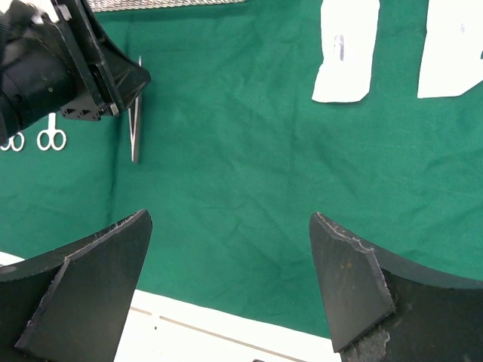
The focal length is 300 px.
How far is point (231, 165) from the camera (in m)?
0.329
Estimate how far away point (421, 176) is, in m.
0.267
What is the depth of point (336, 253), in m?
0.107
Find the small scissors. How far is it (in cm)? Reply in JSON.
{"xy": [13, 148], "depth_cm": 44.3}
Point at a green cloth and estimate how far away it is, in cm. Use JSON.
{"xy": [244, 156], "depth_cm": 32.4}
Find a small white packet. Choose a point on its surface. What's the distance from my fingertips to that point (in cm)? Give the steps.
Where the fingertips would meet: pixel (229, 218), depth ~ 14.9 cm
Small white packet: pixel (349, 20), depth ~ 28.5 cm
Forward = object depth - fingertip depth = 28.5 - 14.9 = 13.6 cm
Right of the fingertips ~ 11.2 cm
Down from the fingertips ~ -17.7 cm
Straight-line distance = sqrt(forward**2 + right**2 + down**2) = sqrt(13.6**2 + 11.2**2 + (-17.7)**2) = 25.0 cm
